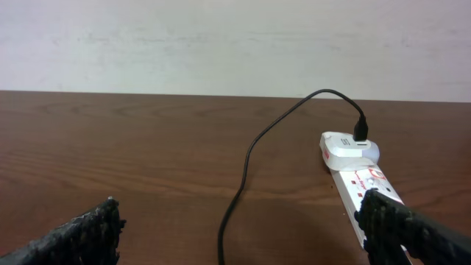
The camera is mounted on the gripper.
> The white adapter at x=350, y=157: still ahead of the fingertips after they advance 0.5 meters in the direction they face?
Nope.
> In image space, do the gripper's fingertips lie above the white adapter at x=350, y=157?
Nope.
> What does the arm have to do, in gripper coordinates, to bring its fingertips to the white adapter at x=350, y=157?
Move the gripper 15.4 centimeters to the right, 9.1 centimeters down and 20.2 centimeters forward.
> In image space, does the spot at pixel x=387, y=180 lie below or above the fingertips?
In the photo, the spot at pixel x=387, y=180 is above the fingertips.
